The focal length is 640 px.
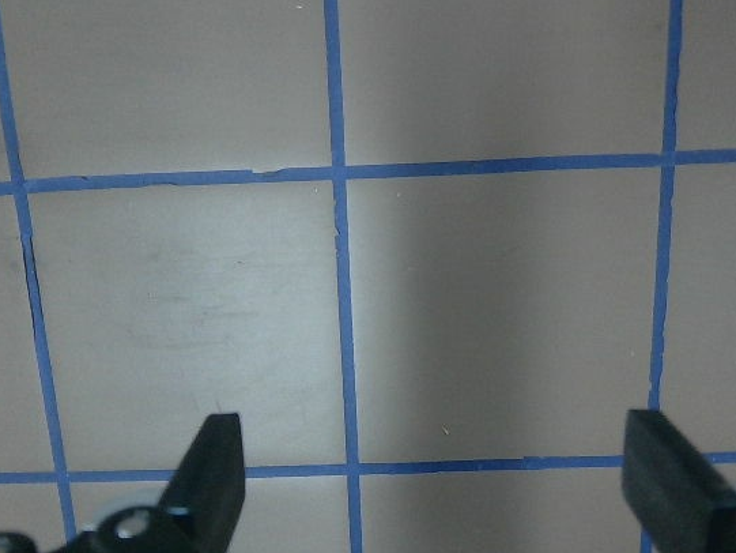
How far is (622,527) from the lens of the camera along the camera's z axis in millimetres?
520

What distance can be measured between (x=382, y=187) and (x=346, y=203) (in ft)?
0.098

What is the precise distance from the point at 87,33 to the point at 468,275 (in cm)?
32.5

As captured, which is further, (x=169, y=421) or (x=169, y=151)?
(x=169, y=421)

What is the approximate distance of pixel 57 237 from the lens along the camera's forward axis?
48.8cm

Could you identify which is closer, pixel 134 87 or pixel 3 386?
pixel 134 87

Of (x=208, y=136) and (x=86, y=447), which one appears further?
(x=86, y=447)

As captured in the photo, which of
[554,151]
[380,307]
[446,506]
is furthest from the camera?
[446,506]

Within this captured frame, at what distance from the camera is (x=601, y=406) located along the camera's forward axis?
1.631 feet

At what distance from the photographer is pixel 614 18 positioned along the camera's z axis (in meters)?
0.434

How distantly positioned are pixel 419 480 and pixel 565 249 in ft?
0.716

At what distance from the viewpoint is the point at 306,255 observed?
48.2 cm

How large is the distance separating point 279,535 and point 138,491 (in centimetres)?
12.2

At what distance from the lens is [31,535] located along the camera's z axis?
54.6 cm

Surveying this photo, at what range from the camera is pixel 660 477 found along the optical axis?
0.123 meters

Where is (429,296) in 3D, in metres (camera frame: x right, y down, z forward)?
(0.047, 0.015, 0.485)

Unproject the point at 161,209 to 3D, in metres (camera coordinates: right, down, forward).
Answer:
(-0.154, -0.050, 0.480)

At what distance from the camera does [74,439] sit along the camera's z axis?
20.67 inches

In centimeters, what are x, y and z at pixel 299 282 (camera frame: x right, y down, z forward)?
(-5.2, 0.5, 48.7)

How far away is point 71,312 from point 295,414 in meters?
0.192

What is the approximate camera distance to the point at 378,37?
44.5 centimetres

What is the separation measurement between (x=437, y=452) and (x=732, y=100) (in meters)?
0.343

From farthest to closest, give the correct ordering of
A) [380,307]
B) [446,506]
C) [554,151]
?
[446,506] > [380,307] > [554,151]
